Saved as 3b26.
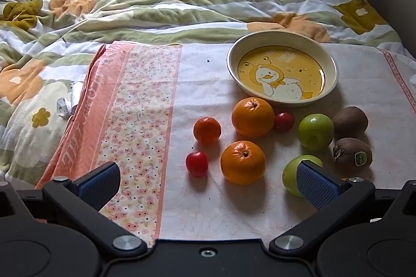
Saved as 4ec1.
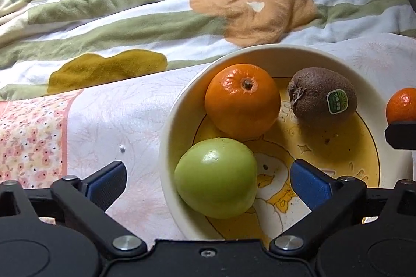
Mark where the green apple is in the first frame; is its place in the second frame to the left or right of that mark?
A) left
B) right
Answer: A) left
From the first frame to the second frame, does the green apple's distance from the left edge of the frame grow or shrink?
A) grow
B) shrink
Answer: B) shrink
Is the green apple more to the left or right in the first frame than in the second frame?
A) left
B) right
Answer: B) right
